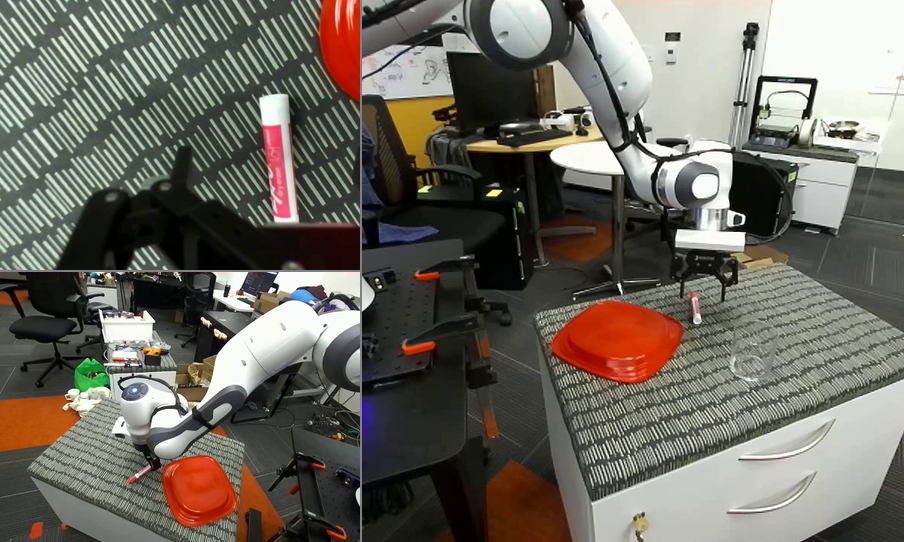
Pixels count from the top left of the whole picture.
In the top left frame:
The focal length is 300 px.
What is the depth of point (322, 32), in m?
0.185
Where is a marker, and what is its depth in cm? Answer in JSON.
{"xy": [279, 160], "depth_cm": 19.1}
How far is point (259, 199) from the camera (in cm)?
21.5
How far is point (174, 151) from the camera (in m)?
0.208
